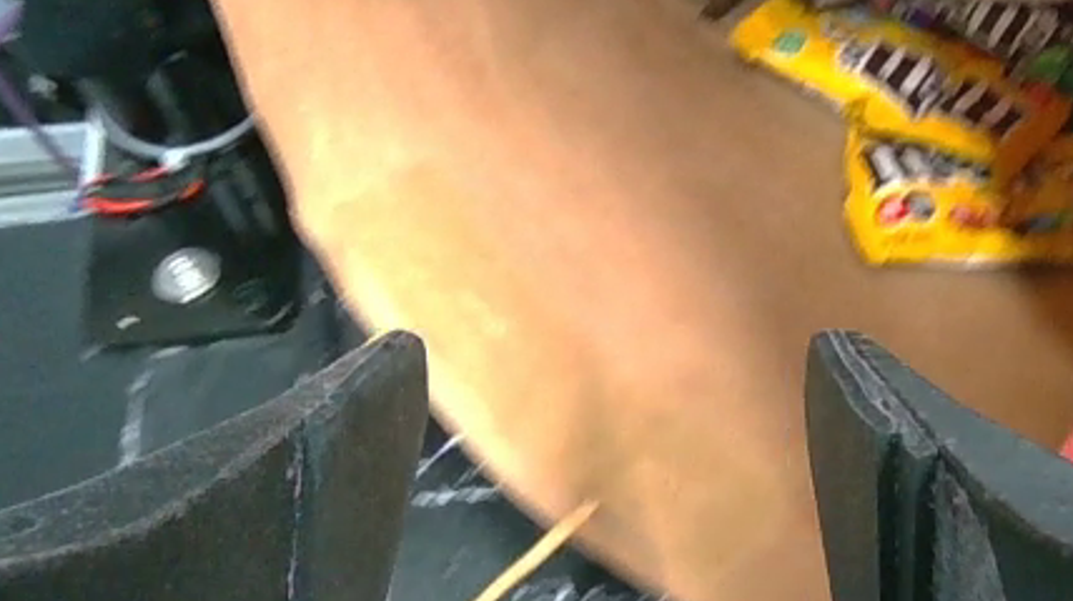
Is the paper bag nearer the camera than the yellow packet near (x=916, y=83), or is it the reverse?
the paper bag
Along its longest axis, how long is the yellow packet near (x=916, y=83) in inches?
5.0 inches
